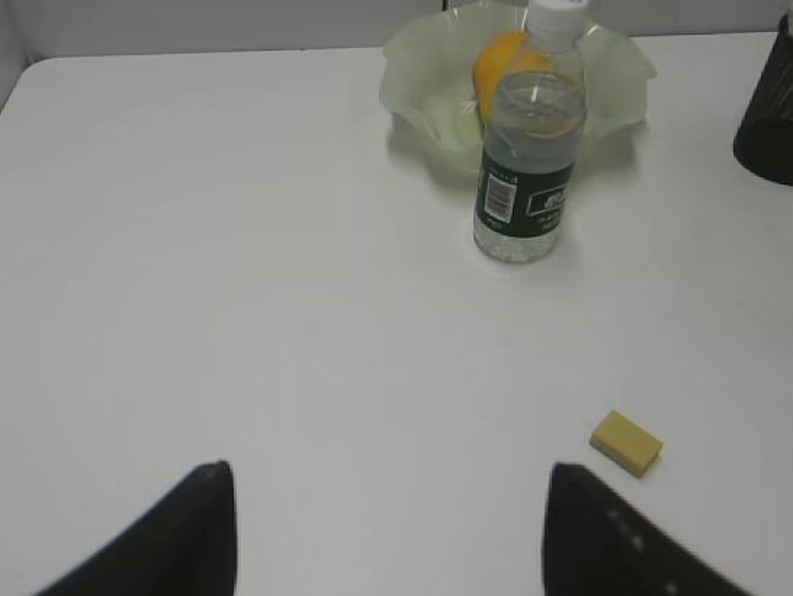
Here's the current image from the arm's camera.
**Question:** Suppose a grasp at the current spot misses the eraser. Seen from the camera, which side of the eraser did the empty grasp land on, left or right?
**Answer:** Left

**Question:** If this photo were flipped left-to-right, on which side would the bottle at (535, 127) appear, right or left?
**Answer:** Left

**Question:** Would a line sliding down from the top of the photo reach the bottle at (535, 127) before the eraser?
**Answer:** Yes

